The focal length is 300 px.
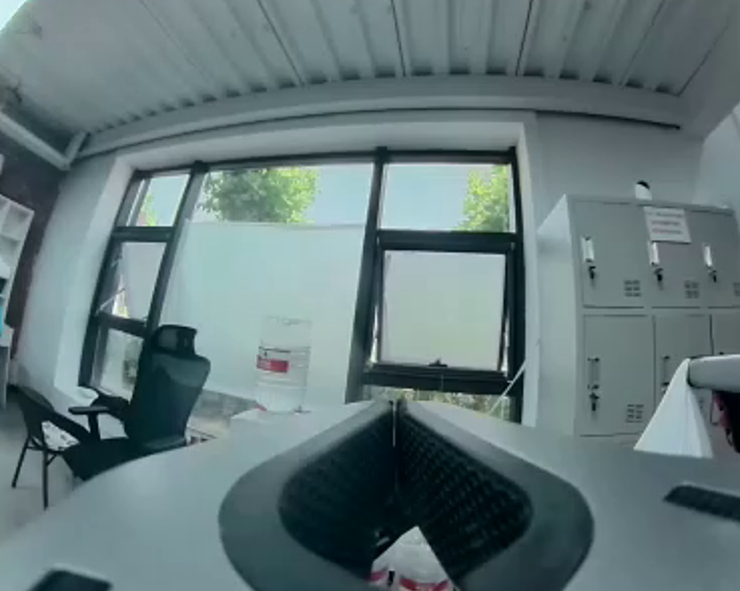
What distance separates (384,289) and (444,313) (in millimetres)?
438

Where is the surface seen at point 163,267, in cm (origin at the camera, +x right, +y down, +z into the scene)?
(-182.4, -20.6, 242.6)

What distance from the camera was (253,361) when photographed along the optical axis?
2.19 m

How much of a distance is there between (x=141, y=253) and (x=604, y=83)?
432.4 cm

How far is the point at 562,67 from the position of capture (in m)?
1.47

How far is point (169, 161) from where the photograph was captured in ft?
8.62

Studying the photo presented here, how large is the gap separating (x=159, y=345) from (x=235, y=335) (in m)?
0.60

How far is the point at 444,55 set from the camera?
5.202 ft

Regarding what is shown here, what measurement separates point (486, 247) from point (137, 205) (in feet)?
11.73

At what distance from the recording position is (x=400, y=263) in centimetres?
208.6

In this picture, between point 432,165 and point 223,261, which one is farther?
point 223,261

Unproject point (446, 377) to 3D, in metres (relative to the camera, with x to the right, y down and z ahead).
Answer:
(0.445, 0.496, 1.760)

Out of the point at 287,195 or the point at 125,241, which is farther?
the point at 125,241

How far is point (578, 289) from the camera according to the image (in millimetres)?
1015

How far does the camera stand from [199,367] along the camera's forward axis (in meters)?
1.66

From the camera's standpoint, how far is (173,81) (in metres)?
1.92

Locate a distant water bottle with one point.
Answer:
(414, 571)

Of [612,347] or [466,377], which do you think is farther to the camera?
[466,377]
